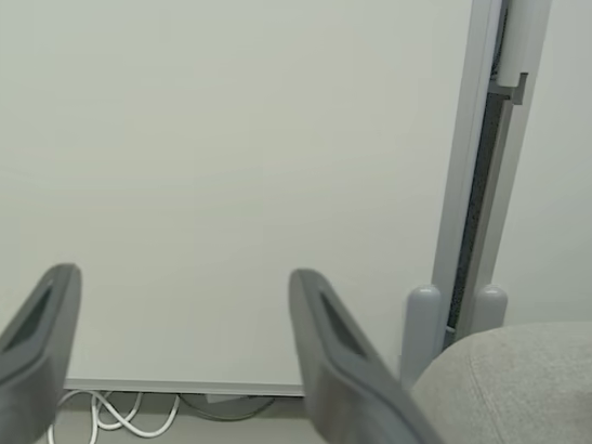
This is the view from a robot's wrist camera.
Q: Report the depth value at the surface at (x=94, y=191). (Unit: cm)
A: 63.6 centimetres
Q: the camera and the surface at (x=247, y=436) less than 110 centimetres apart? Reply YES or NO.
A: YES
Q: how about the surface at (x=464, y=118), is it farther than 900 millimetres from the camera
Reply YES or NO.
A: NO
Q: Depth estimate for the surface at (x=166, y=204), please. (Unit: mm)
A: 650 millimetres
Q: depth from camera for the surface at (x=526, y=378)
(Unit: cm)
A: 38.3 centimetres
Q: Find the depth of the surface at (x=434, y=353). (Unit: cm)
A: 76.4 centimetres
